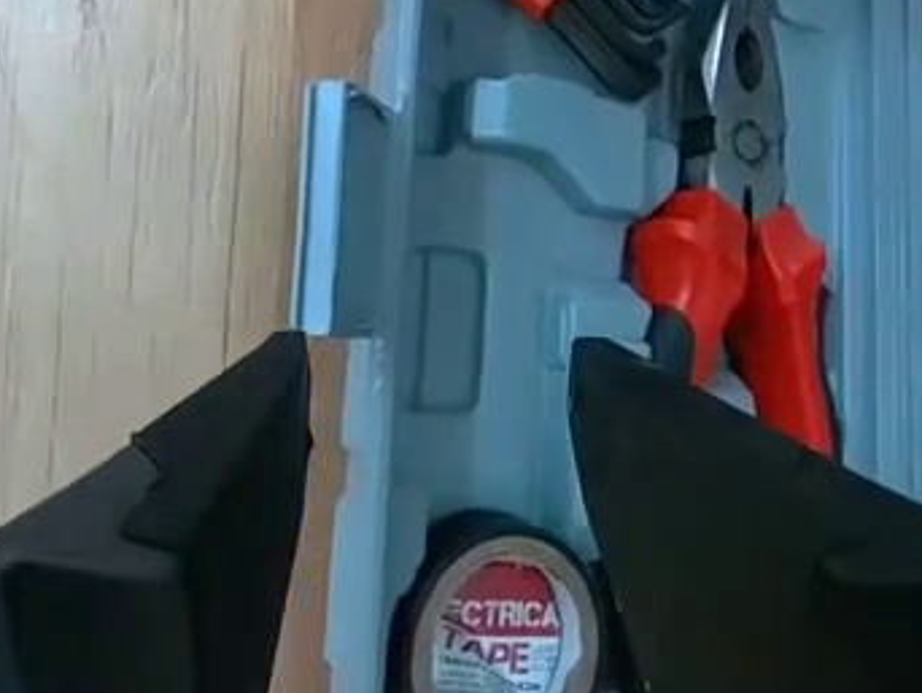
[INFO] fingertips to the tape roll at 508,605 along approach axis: 1.2 in.
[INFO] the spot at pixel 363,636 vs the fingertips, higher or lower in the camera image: Lower.
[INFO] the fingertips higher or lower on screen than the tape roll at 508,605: Higher.
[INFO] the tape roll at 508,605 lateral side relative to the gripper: Right.
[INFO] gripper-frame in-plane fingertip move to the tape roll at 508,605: 0.7 in to the right, then 2.6 in down.
